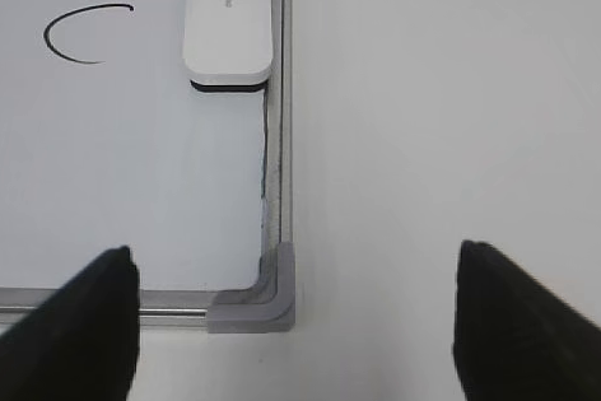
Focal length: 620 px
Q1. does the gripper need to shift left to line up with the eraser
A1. Yep

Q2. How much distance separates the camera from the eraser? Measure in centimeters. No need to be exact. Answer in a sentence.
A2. Looking through the camera, the eraser is about 45 centimeters away.

